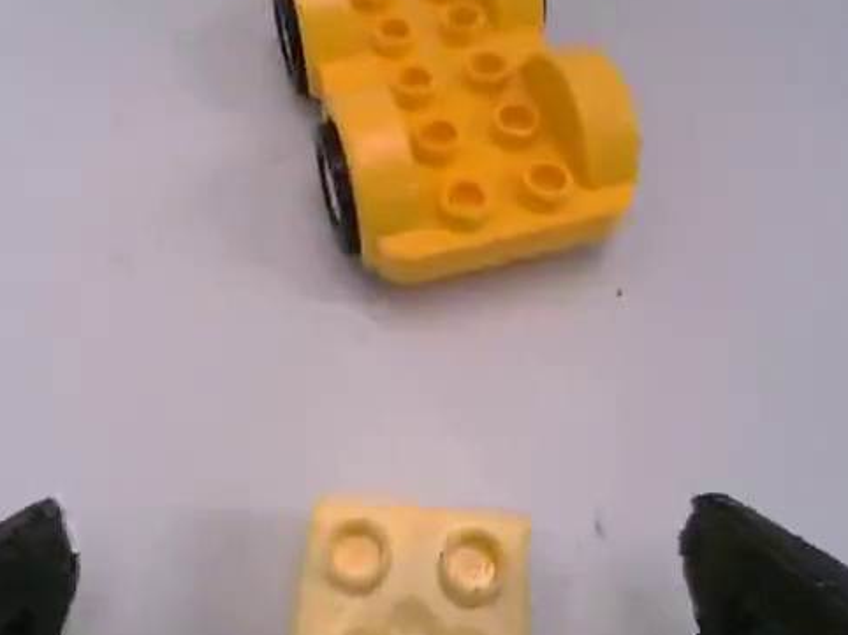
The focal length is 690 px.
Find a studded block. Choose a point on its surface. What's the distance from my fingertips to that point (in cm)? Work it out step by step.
Where the fingertips would meet: pixel (380, 537), depth: about 9.5 cm
Studded block: pixel (407, 618), depth: about 9.1 cm
Forward = object depth - fingertip depth = 9.1 - 9.5 = -0.4 cm
Right of the fingertips: about 0.3 cm
Down from the fingertips: about 0.9 cm
Distance = sqrt(forward^2 + right^2 + down^2) = sqrt((-0.4)^2 + 0.3^2 + 0.9^2) = 1.0 cm
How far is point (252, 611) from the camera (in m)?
0.112
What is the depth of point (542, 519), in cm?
11.9
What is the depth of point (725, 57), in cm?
18.2
